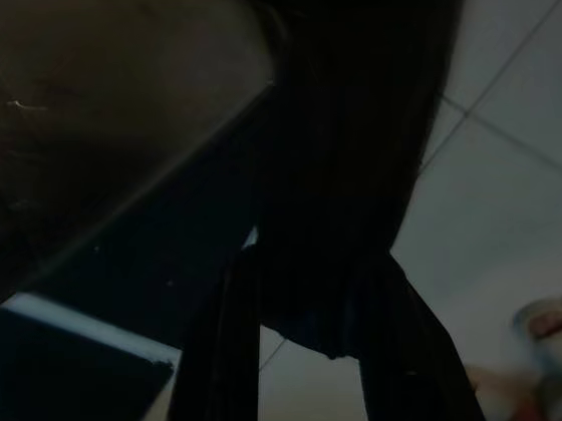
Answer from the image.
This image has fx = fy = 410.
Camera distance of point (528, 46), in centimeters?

I'd estimate 54.5 centimeters.

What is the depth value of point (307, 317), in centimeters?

Estimated at 10.2 centimeters.

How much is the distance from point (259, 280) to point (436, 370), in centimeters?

Somewhere around 4.0 centimeters.

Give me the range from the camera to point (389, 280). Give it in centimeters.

About 9.1 centimeters from the camera.

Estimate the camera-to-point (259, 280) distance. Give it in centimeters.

Looks like 9.4 centimeters.

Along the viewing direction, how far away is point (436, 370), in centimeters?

Estimated at 7.3 centimeters.

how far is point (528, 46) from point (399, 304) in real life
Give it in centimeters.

I'd say 60.4 centimeters.

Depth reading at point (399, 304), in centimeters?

Roughly 8.6 centimeters from the viewpoint.

